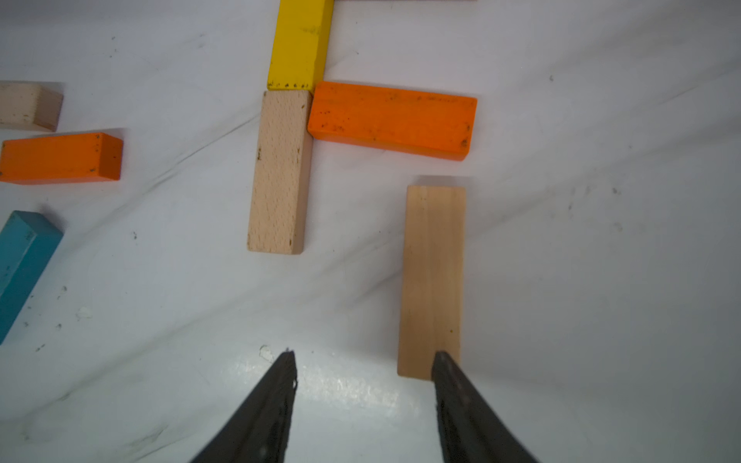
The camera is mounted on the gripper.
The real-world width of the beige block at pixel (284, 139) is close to 3.1 cm.
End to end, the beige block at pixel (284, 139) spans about 8.8 cm.
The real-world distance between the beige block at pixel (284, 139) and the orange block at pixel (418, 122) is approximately 7.6 cm.
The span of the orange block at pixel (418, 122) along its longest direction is 8.8 cm.
